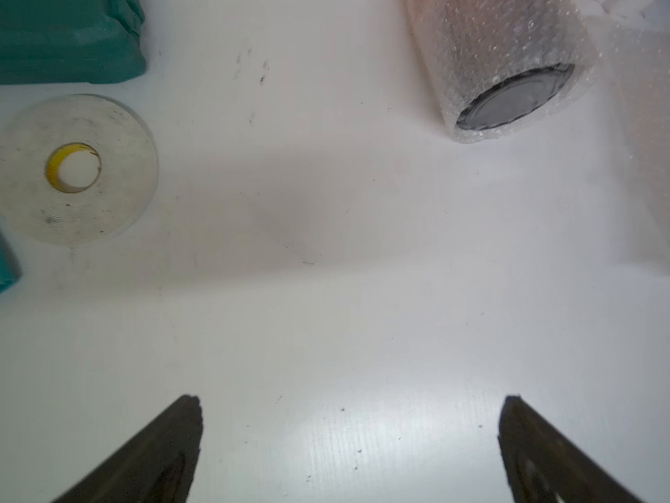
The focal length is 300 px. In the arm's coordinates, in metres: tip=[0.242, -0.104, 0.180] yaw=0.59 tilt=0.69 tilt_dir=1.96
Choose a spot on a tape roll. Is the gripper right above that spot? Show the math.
Tape roll: pixel (66, 215)
Spot straight below the gripper: (318, 345)
Offset right in the picture: about -0.206 m
Offset up in the picture: about 0.100 m
Picture right, in the arm's axes = (cos(yaw), sin(yaw)) = (cos(0.59), sin(0.59)) = (0.831, 0.556)
Picture up, in the arm's axes = (-sin(yaw), cos(yaw)) = (-0.556, 0.831)
Move = offset right * picture right + offset up * picture up = -0.206 * (0.831, 0.556) + 0.100 * (-0.556, 0.831) = (-0.227, -0.031) m
Goal = tip + move = (0.242, -0.104) + (-0.227, -0.031) = (0.015, -0.135) m
Distance to move = sqrt((-0.227)^2 + (-0.031)^2) = 0.229 m
Lined up (within 0.02 m)? 0.229 >= 0.02, so no
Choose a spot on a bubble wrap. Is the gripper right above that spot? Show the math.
Bubble wrap: pixel (496, 26)
Spot straight below the gripper: (318, 345)
Offset right in the picture: about 0.122 m
Offset up in the picture: about 0.220 m
Picture right, in the arm's axes = (cos(yaw), sin(yaw)) = (cos(0.59), sin(0.59)) = (0.831, 0.556)
Picture up, in the arm's axes = (-sin(yaw), cos(yaw)) = (-0.556, 0.831)
Move = offset right * picture right + offset up * picture up = 0.122 * (0.831, 0.556) + 0.220 * (-0.556, 0.831) = (-0.021, 0.251) m
Goal = tip + move = (0.242, -0.104) + (-0.021, 0.251) = (0.221, 0.147) m
Distance to move = sqrt((-0.021)^2 + 0.251^2) = 0.252 m
Lined up (within 0.02 m)? 0.252 >= 0.02, so no
